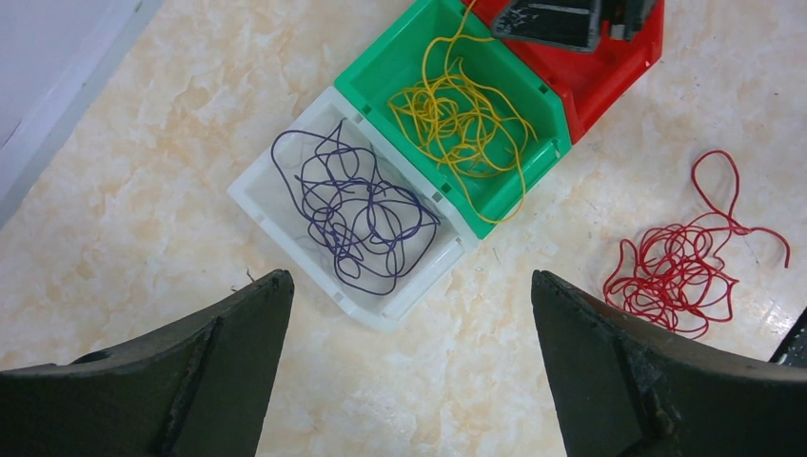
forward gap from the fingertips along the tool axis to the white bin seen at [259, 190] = 0.171 m
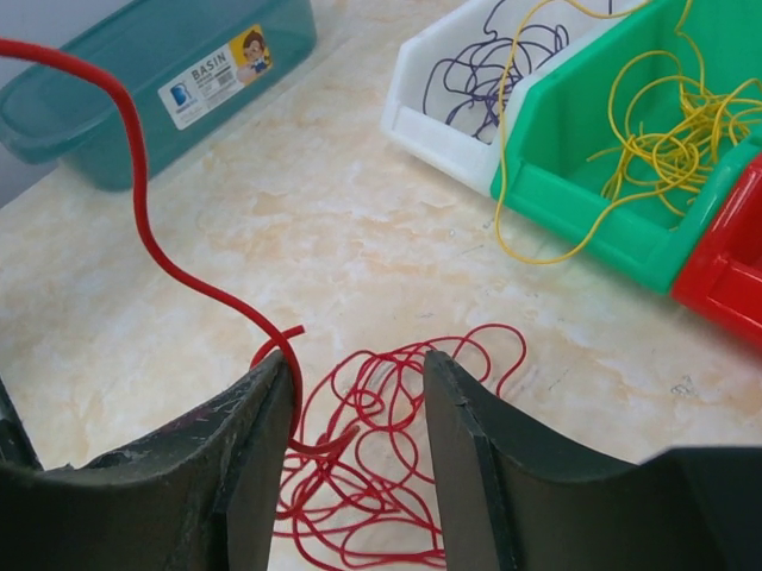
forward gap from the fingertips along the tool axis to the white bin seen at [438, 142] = 0.227 m
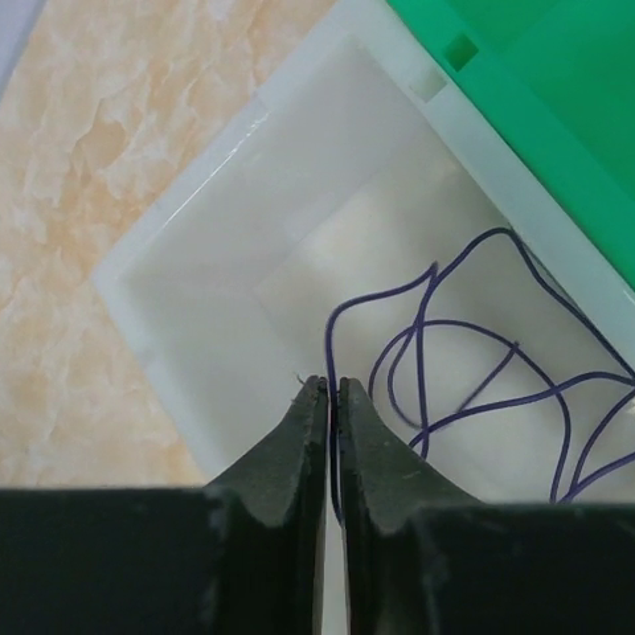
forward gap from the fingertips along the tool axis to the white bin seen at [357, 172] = 0.094 m
